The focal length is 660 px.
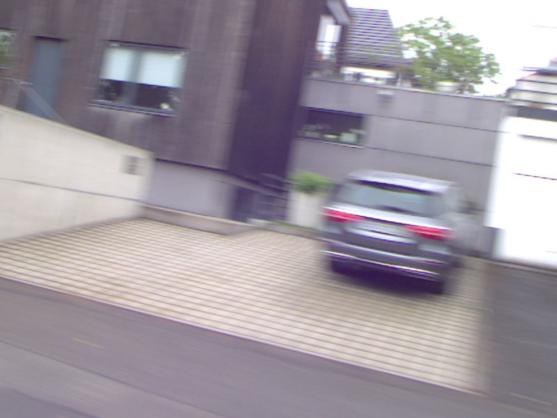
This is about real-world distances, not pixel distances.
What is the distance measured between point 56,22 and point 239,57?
438 centimetres

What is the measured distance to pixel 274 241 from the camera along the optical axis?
1135 centimetres

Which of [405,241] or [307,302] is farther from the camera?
[405,241]

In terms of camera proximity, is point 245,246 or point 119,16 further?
point 119,16

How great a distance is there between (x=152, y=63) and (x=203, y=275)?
660 cm

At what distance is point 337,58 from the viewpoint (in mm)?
19820

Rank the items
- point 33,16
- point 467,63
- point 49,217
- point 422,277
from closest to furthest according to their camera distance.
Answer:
1. point 422,277
2. point 49,217
3. point 33,16
4. point 467,63

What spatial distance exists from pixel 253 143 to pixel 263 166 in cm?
92

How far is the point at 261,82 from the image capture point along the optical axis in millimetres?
13973

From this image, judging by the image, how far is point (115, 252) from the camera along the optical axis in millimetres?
8816

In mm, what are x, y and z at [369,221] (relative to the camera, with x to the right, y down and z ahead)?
(1164, 151, 8394)

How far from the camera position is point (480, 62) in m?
15.8

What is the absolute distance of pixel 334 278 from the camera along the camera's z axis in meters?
9.13

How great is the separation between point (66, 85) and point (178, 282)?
25.2 ft

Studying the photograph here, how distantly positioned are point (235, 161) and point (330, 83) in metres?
4.86

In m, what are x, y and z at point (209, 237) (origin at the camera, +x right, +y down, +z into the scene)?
(-1.13, 0.45, 10.71)

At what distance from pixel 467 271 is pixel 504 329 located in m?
3.86

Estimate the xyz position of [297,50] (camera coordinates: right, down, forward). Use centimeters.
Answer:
(47, -374, 1605)

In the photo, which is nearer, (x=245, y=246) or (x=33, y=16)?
(x=245, y=246)

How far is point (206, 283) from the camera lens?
7.88 metres

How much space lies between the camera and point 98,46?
44.9ft

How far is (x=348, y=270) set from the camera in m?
9.72

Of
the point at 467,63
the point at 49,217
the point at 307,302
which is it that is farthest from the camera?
the point at 467,63
